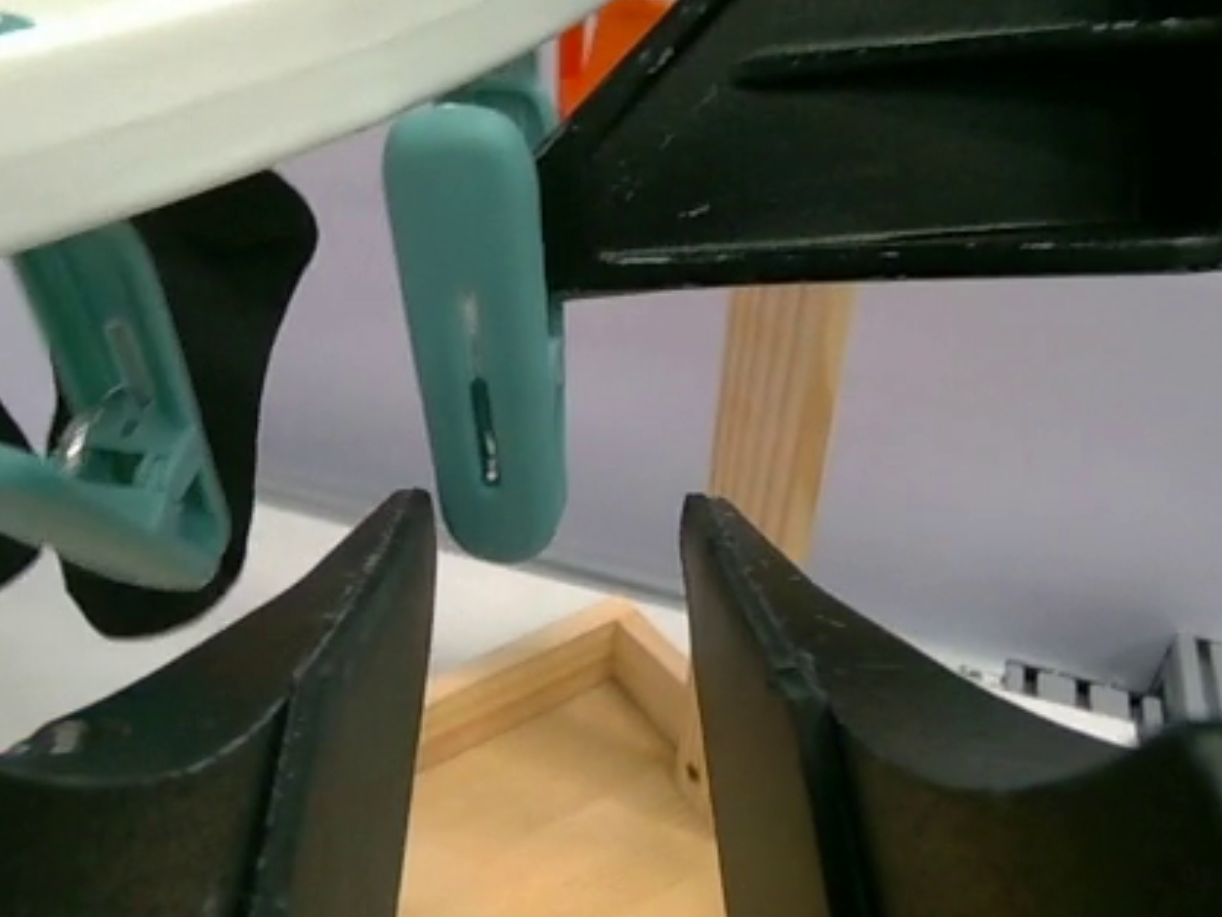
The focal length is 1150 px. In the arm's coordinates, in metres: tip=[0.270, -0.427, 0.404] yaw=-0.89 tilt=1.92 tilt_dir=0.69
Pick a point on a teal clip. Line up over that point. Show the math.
Teal clip: pixel (476, 358)
Spot straight below the gripper: (567, 530)
Error right in the picture ≈ -0.010 m
Error up in the picture ≈ -0.012 m, after correcting for the viewing angle (in raw pixels, the point is above the landing spot)
Picture right, in the arm's axes = (cos(yaw), sin(yaw)) = (cos(-0.89), sin(-0.89)) = (0.629, -0.777)
Picture up, in the arm's axes = (-sin(yaw), cos(yaw)) = (0.777, 0.629)
Move = error right · picture right + error up · picture up = -0.010 · (0.629, -0.777) + (-0.012) · (0.777, 0.629) = (-0.016, 0.000) m
Goal = tip + move = (0.270, -0.427) + (-0.016, 0.000) = (0.254, -0.427) m
Distance to move = √((-0.016)² + 0.000²) = 0.016 m
Already lined up (within 0.02 m)? 0.016 < 0.02, so yes
